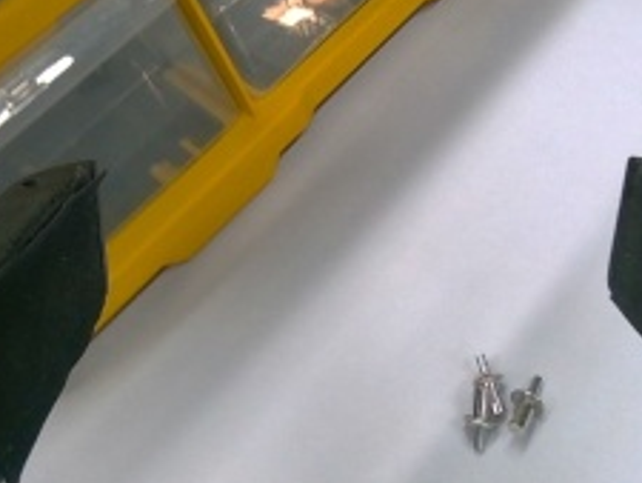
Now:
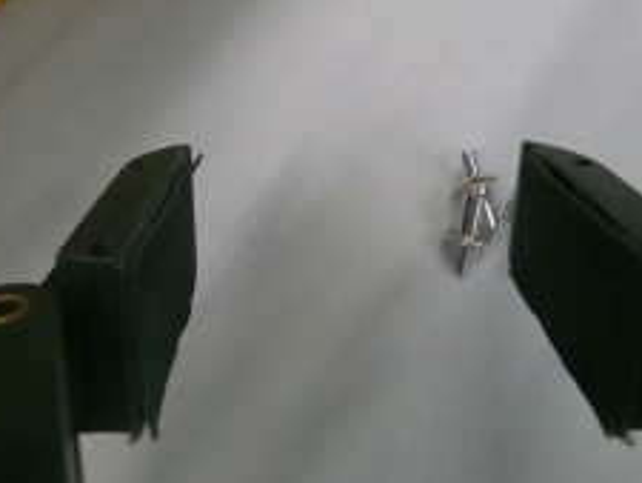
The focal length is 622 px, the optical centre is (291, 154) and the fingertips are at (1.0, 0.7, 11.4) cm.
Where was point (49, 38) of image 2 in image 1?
[217, 278]
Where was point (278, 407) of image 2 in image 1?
out of view
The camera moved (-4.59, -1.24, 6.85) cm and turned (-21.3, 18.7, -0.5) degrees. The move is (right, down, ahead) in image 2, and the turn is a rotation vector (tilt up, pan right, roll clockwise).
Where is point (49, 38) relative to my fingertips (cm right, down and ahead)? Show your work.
Match in image 1: (217, 278)
Lens distortion: small
With the camera's turn undone = (217, 278) rotated by (21.3, -18.7, 0.5) degrees = (-7, 41)
Parallax in x = -7 - 49 = -56 px
Pixels from centre = -7 - 291 = -298 px
Depth = (focal length · move right - pixels from centre · move ahead) / parallax = (622 · (-4.59) - (-298) · 6.85) / (-56) = (-2854.98 - (-2041.3)) / (-56) = -813.68 / (-56) = 14.5 cm
Right of the camera = (x - centre x) · depth / focal length = (49 - 291) · 14.5 / 622 = -5.6 cm
Down from the camera = (y - centre y) · depth / focal length = (38 - 154) · 14.5 / 622 = -2.7 cm
Offset = (right, down, depth) - fingertips = (-5.6, -2.7, 14.5) - (1.0, 0.7, 11.4) = (-6.6, -3.4, 3.1) cm
Would the fingertips close on that exact spot? no
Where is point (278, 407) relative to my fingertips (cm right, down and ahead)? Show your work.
Match in image 1: out of view, so can't triangulate
Estimated depth ≈ 12.3 cm
Right of the camera = (x - centre x) · depth / focal length = (278 - 291) · 12.3 / 622 = -0.3 cm
Down from the camera = (y - centre y) · depth / focal length = (407 - 154) · 12.3 / 622 = 5.0 cm
Offset = (right, down, depth) - fingertips = (-0.3, 5.0, 12.3) - (1.0, 0.7, 11.4) = (-1.3, 4.3, 0.9) cm
Would the fingertips close on that exact spot? no
